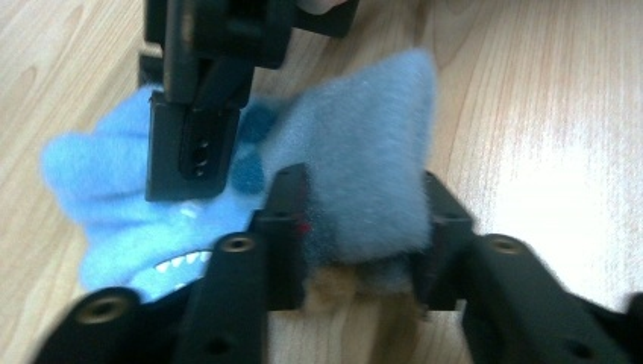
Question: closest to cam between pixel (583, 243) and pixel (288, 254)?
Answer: Pixel (288, 254), it seems.

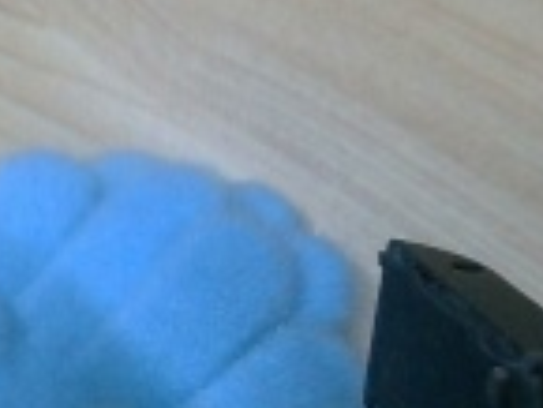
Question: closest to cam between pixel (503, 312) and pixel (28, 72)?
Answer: Pixel (503, 312), it seems.

